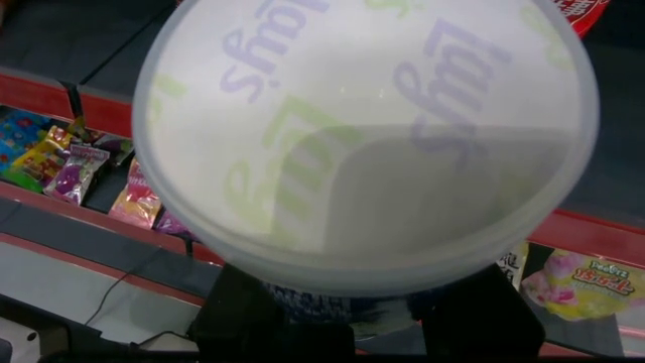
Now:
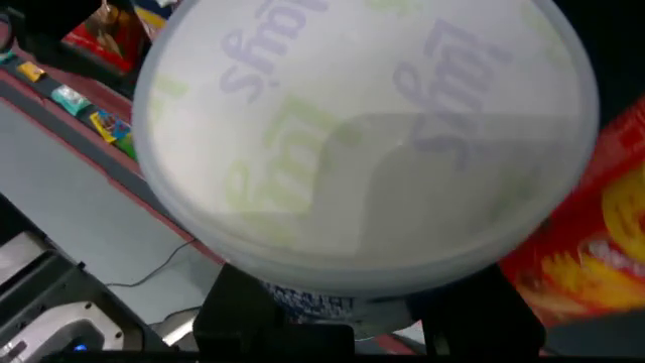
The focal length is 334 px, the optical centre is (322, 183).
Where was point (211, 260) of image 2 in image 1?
[154, 293]
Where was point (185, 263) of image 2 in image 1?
[125, 303]
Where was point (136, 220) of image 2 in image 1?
[50, 274]
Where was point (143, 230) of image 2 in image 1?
[62, 283]
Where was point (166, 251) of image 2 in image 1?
[96, 298]
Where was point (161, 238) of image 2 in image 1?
[87, 285]
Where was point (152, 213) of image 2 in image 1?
[70, 260]
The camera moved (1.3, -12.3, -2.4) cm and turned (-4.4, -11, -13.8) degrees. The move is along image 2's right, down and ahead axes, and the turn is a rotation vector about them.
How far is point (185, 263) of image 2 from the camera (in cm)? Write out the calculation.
In image 1: (125, 303)
Lens distortion: small
Corrected for the turn = (125, 303) rotated by (4.4, 11, 13.8) degrees = (189, 228)
Shift in y = 228 - 263 = -35 px
Pixels from centre = 228 - 183 = 45 px
Depth = (focal length * move down - pixels from centre * move ahead) / shift = (334 * (-12.3) - 45 * (-2.4)) / (-35) = (-4108.2 - (-108)) / (-35) = -4000.2 / (-35) = 114.3 cm
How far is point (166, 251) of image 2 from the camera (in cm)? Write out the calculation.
In image 1: (96, 298)
Lens distortion: small
Corrected for the turn = (96, 298) rotated by (4.4, 11, 13.8) degrees = (167, 217)
Shift in y = 217 - 251 = -34 px
Pixels from centre = 217 - 183 = 34 px
Depth = (focal length * move down - pixels from centre * move ahead) / shift = (334 * (-12.3) - 34 * (-2.4)) / (-34) = (-4108.2 - (-81.6)) / (-34) = -4026.6 / (-34) = 118.4 cm
